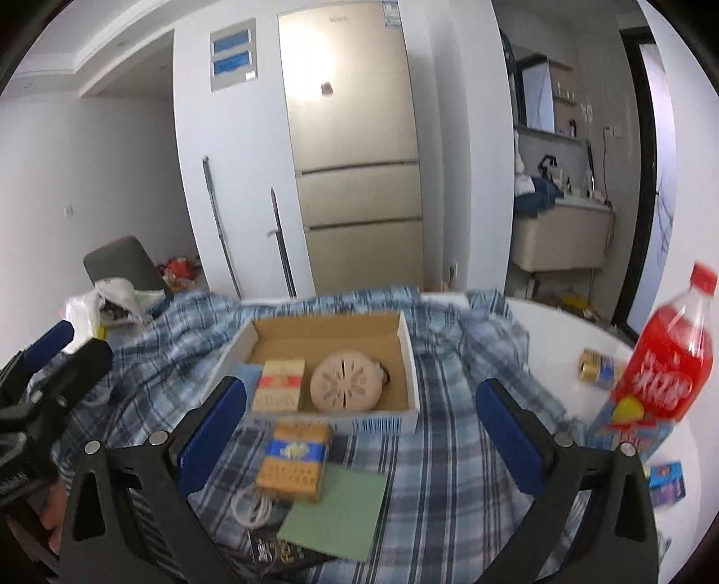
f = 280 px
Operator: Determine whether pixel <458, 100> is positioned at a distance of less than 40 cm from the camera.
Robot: no
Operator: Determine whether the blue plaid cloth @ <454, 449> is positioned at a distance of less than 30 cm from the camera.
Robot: yes
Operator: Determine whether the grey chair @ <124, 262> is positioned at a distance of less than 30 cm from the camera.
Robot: no
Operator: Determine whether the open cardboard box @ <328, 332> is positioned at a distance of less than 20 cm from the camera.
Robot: no
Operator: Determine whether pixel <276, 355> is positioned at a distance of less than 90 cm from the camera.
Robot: yes
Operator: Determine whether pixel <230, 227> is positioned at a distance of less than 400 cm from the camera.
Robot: yes
